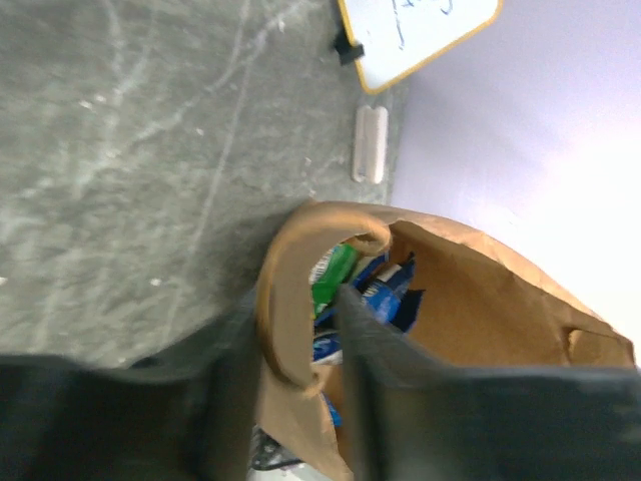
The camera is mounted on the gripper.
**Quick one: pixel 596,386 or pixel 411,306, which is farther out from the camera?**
Pixel 411,306

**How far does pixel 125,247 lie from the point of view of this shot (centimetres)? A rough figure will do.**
30cm

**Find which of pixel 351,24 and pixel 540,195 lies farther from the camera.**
Pixel 540,195

